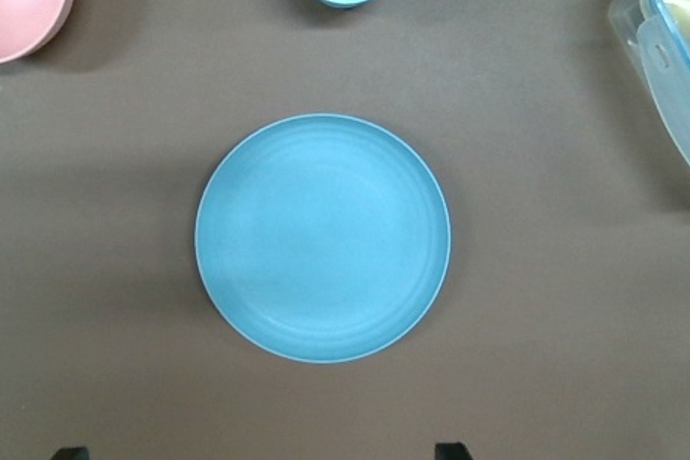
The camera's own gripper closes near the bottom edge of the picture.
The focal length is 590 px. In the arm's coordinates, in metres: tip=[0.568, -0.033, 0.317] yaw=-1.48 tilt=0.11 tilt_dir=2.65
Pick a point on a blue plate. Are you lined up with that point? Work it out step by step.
Blue plate: at (323, 237)
Spot straight below the gripper: (309, 232)
Gap right in the picture ≈ 0.012 m
Gap up in the picture ≈ -0.004 m
Picture right, in the arm's axes = (cos(yaw), sin(yaw)) = (cos(-1.48), sin(-1.48)) = (0.091, -0.996)
Picture up, in the arm's axes = (-sin(yaw), cos(yaw)) = (0.996, 0.091)
Move = gap right × picture right + gap up × picture up = 0.012 × (0.091, -0.996) + (-0.004) × (0.996, 0.091) = (-0.003, -0.012) m
New position = tip + move = (0.568, -0.033) + (-0.003, -0.012) = (0.565, -0.045) m
Distance to move = √((-0.003)² + (-0.012)²) = 0.012 m
Lined up (within 0.02 m)? 0.012 < 0.02, so yes
